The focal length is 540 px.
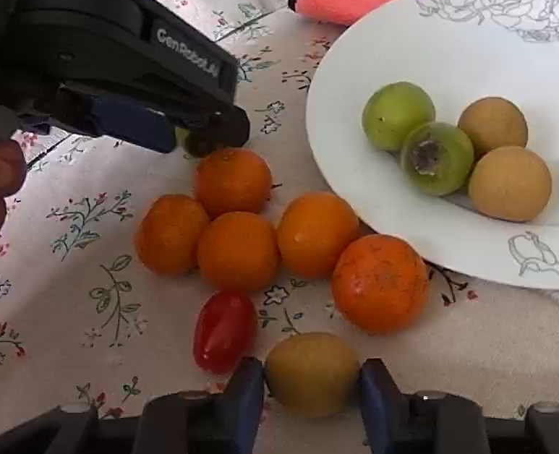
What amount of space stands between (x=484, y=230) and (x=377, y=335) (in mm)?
53

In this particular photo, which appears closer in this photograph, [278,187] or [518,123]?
[518,123]

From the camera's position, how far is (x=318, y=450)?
0.518ft

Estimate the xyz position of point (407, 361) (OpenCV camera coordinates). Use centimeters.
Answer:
(4.2, 4.4, 16.9)

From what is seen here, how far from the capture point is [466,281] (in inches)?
7.14

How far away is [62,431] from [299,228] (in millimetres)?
122

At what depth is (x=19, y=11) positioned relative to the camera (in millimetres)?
120

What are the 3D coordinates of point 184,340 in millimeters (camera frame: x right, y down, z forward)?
(-36, 43, 199)

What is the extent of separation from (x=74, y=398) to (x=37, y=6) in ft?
0.475

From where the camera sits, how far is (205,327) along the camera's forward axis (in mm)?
182

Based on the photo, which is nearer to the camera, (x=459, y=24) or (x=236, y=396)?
(x=236, y=396)

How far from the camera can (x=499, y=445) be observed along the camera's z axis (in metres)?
0.083

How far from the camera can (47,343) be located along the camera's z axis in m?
0.215

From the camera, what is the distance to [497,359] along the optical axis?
160 mm

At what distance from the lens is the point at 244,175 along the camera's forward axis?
8.59 inches

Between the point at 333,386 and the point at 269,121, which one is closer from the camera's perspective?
the point at 333,386

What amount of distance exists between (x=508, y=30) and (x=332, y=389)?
0.725 feet
